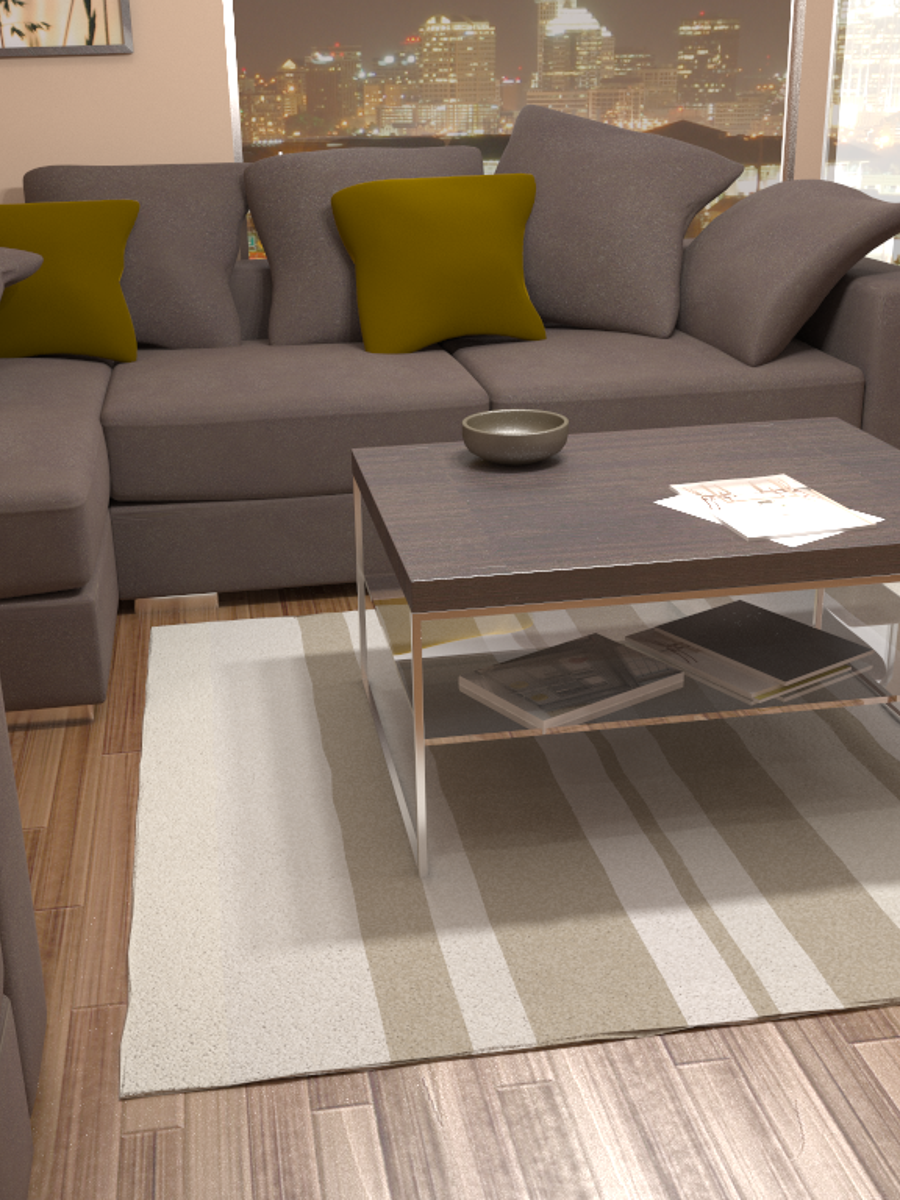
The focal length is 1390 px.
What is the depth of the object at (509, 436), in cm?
287.1
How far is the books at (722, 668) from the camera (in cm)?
263.0
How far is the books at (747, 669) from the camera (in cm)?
262.6
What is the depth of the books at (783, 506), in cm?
252.5
